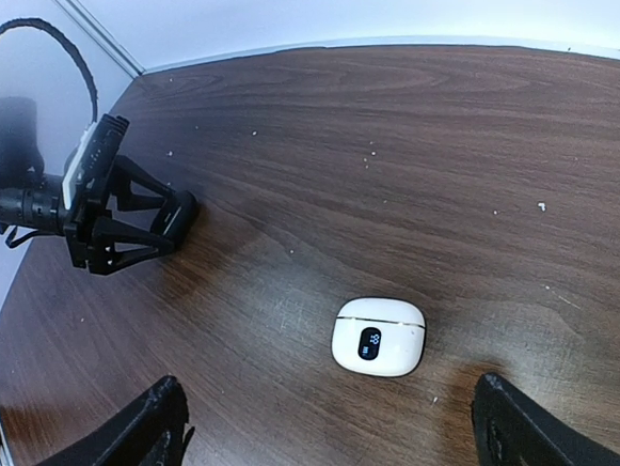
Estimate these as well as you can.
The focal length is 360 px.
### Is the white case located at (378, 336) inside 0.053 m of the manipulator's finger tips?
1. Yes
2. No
2

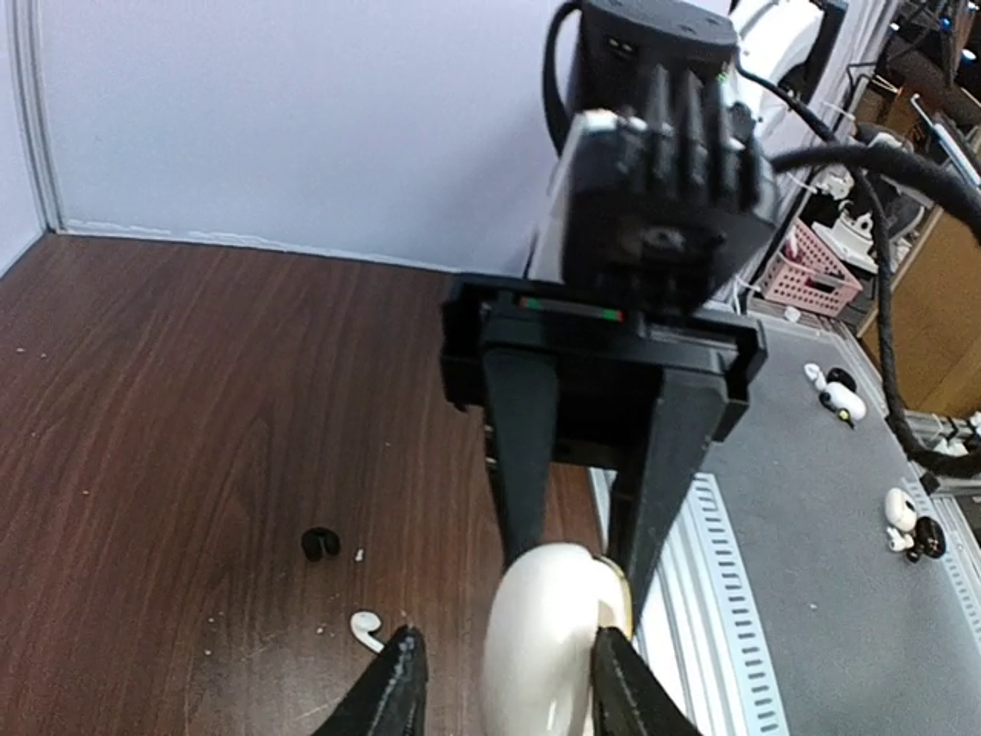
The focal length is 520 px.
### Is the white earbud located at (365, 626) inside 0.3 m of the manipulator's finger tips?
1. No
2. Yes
2

